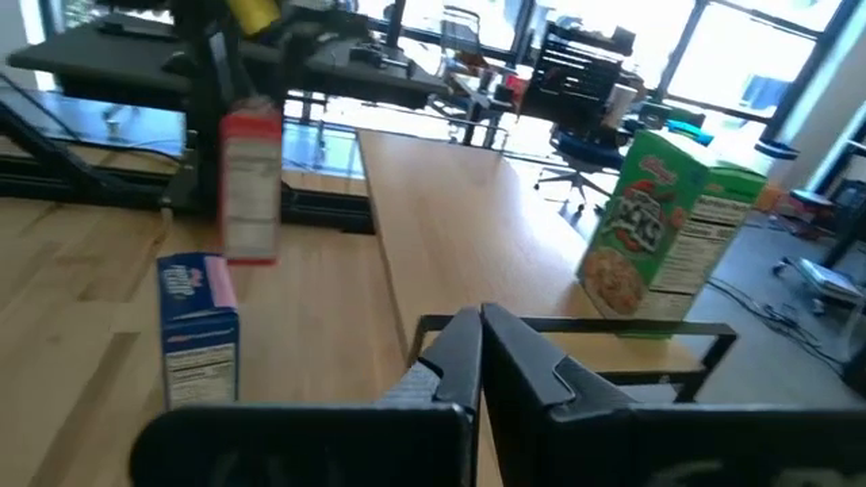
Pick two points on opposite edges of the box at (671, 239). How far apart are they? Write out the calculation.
Actual size ~ 7.5 cm
Edges: (608, 208), (716, 261)
Size in pixels = sqrt((716 - 608)**2 + (261 - 208)**2) = 120 px
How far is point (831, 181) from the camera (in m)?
4.138
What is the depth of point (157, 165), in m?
0.638
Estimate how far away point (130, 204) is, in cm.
53.9
